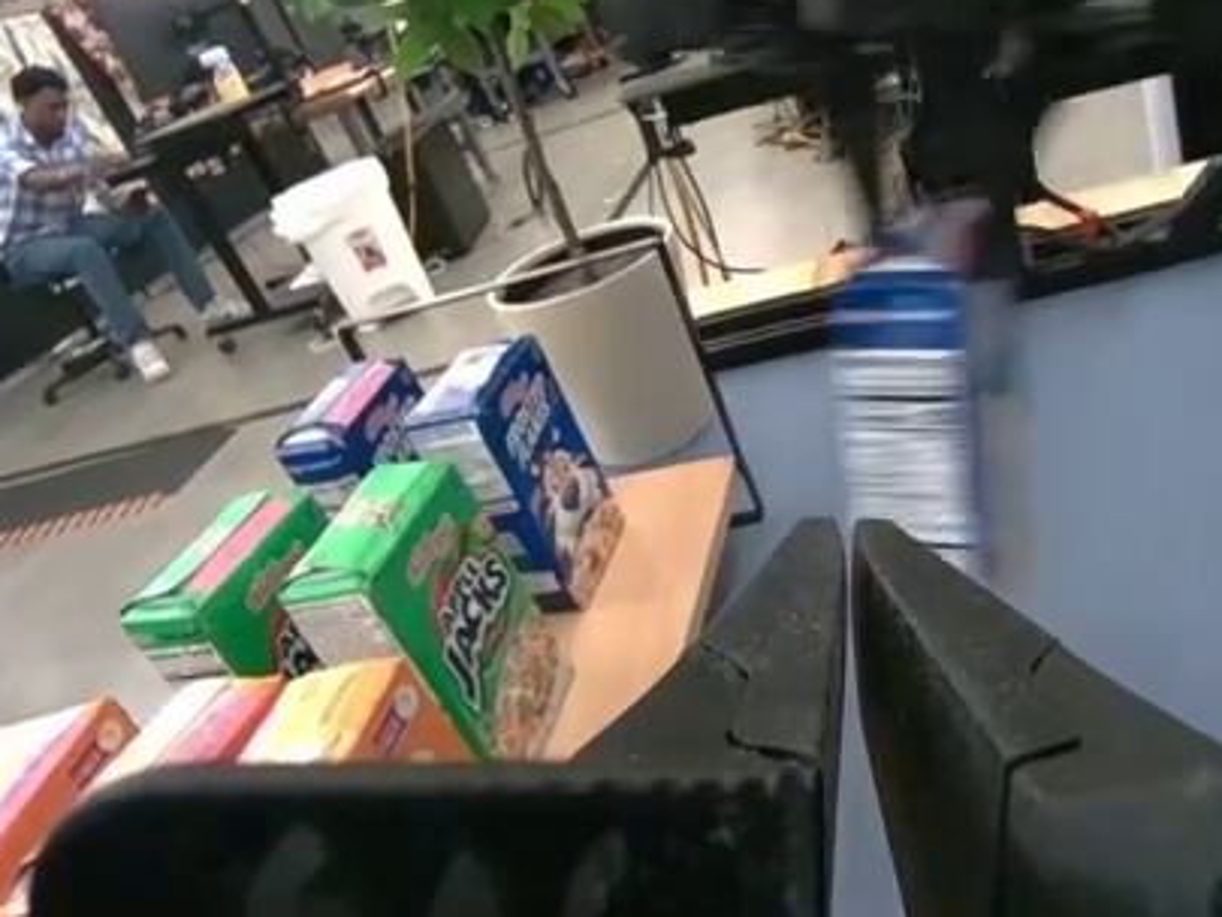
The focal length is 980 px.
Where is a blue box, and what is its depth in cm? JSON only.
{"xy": [490, 423], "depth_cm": 43.2}
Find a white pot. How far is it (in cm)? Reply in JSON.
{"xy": [611, 330], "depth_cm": 60.6}
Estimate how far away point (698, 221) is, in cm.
139.7
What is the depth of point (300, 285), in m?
3.979
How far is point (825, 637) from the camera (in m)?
0.075
